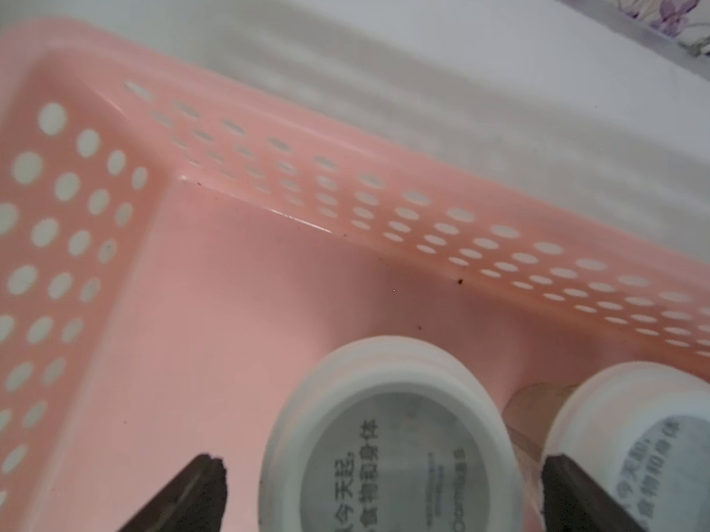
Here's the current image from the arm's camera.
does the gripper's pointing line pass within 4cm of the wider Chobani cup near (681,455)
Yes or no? no
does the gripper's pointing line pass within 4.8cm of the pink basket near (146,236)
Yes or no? no
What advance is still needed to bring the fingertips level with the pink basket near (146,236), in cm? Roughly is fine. 10cm
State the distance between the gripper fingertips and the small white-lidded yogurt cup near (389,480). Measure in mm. 5mm
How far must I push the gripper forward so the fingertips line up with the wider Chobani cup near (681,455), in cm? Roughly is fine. 1cm
